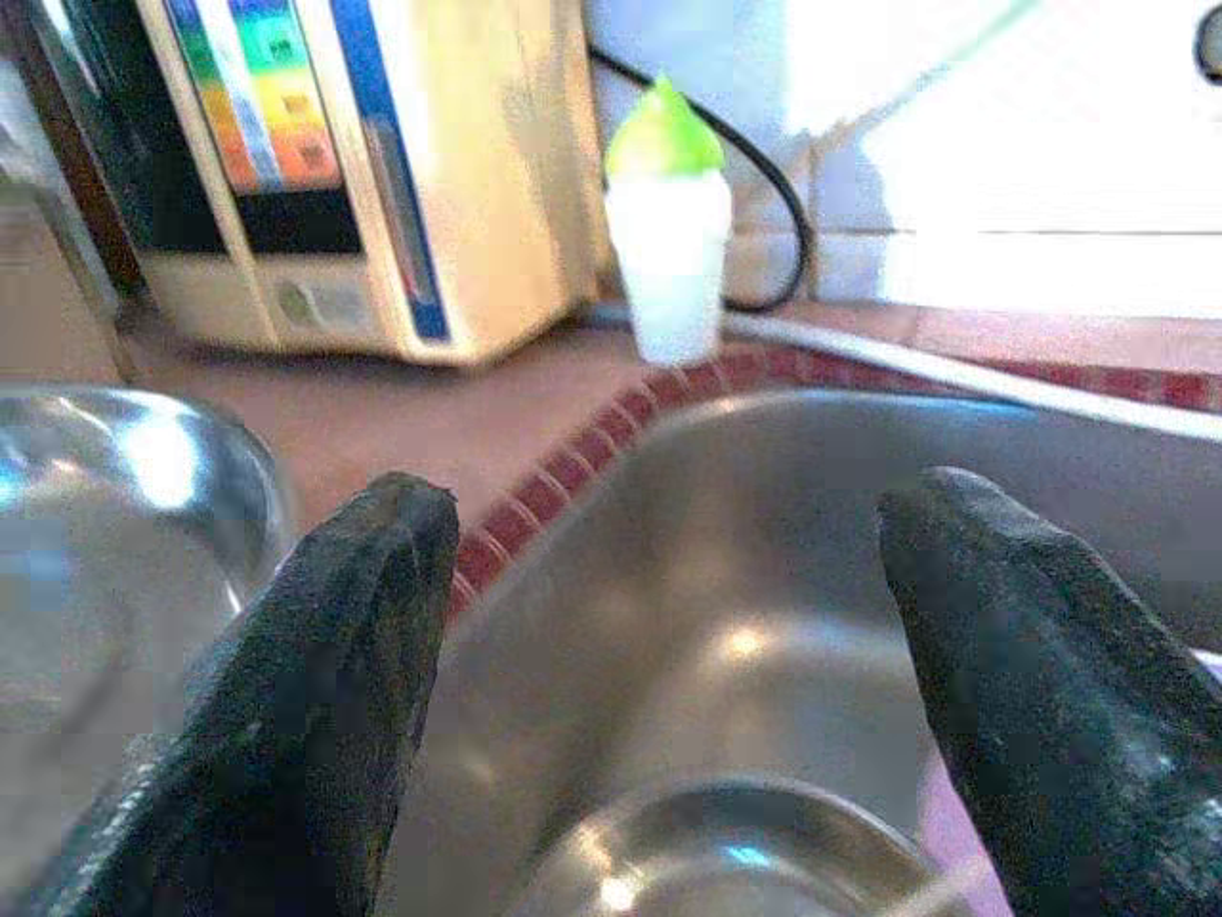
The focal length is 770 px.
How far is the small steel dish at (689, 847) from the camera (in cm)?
27.0
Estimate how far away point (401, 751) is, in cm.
8.0
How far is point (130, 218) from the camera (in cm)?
38.2
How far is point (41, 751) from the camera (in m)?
0.18
